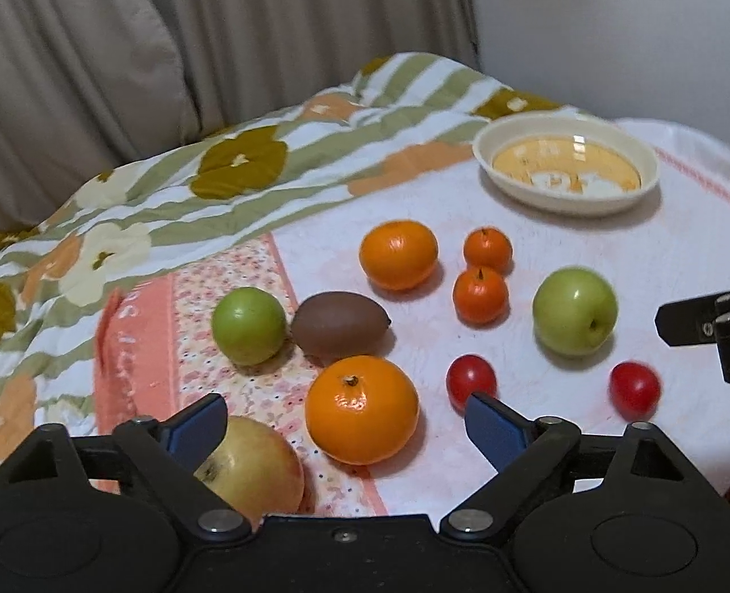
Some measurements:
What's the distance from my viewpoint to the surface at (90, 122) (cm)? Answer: About 107.6 cm
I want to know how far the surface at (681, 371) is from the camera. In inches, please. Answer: About 8.6 in
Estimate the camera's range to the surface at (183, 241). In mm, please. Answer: About 798 mm
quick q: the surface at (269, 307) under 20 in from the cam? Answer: Yes
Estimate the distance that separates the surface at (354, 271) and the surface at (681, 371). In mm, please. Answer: About 264 mm
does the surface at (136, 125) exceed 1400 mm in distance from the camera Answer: No
